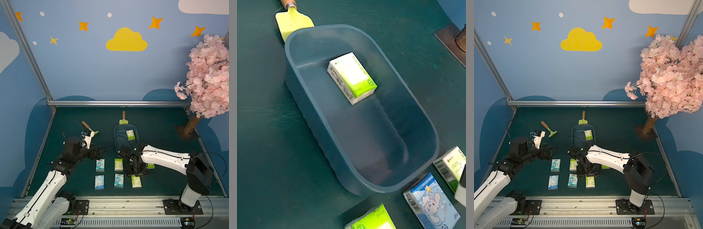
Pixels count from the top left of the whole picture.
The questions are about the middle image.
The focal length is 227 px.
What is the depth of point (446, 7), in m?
0.747
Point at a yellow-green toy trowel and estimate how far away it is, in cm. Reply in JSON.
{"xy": [292, 14], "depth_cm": 39.2}
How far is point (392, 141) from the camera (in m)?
0.364
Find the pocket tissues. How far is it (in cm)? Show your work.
Pixel: (352, 78)
Opposite edges: (337, 58), (365, 97)
Size in pixels = sqrt((365 - 337)**2 + (97 - 58)**2) = 48 px
Physical size ~ 7.5 cm
Distance from the camera = focal length * physical size / size in pixels = 227 * 7.5 / 48 = 35.5 cm
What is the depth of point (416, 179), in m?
0.350
